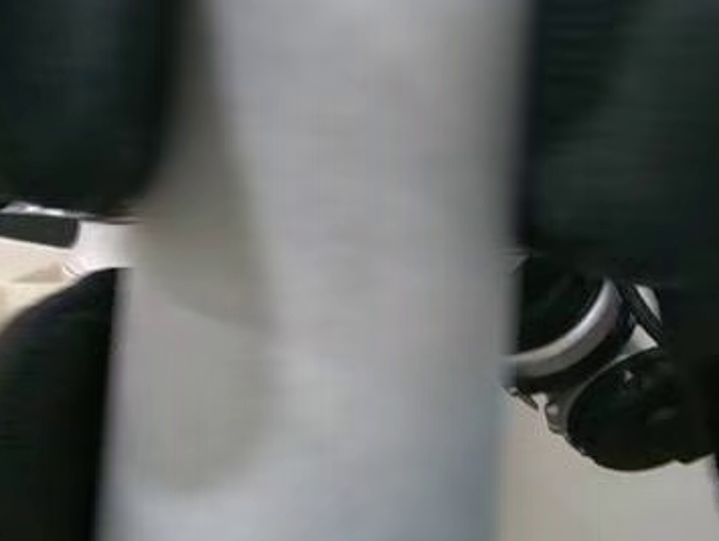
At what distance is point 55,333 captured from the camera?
0.074 m

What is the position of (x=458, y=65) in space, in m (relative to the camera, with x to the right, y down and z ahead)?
(0.008, -0.016, 0.061)

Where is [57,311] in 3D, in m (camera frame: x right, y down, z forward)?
(-0.028, 0.004, 0.077)

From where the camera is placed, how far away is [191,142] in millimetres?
62

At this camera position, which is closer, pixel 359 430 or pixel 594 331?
pixel 359 430

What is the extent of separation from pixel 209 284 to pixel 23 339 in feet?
0.066

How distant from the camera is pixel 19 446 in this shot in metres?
0.066

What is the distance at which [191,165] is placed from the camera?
6.3 cm

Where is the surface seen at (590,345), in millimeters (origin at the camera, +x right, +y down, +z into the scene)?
(81, 26, 291)

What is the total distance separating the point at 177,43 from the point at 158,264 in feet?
0.060

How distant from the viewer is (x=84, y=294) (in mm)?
81

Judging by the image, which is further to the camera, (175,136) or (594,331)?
(594,331)

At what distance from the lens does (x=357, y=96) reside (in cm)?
6.0

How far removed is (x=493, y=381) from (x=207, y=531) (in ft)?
0.088

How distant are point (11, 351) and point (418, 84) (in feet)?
0.138

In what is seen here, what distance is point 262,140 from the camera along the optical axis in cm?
6.1

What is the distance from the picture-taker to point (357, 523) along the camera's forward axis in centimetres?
6.8

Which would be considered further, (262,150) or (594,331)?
(594,331)

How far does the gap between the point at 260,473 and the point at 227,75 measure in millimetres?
31

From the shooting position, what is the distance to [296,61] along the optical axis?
0.060 meters
